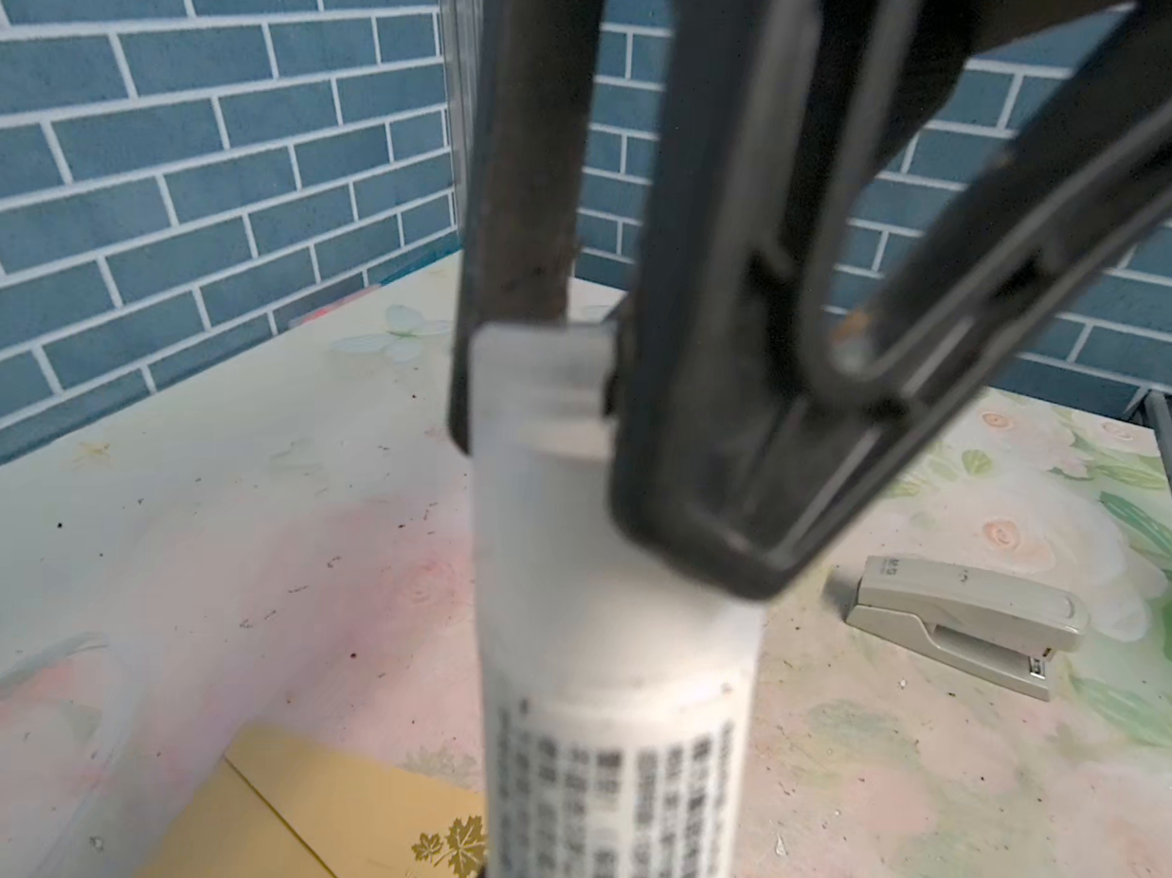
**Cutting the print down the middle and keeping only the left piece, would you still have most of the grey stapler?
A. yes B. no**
B.

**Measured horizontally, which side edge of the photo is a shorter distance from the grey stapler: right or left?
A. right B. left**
A.

